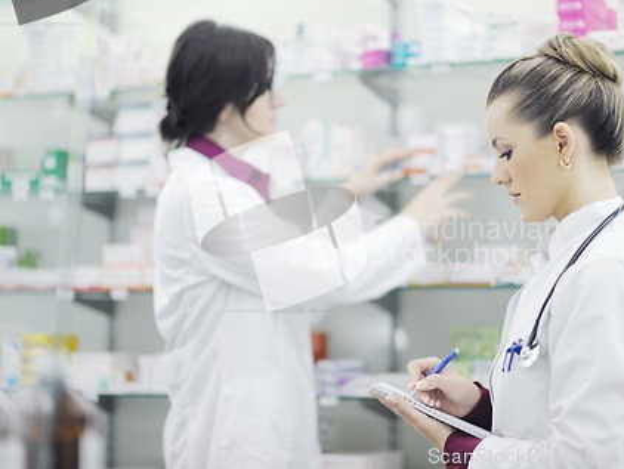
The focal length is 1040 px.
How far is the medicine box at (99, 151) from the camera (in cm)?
473.4
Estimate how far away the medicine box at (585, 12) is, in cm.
369.1
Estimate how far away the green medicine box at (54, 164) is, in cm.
483.6
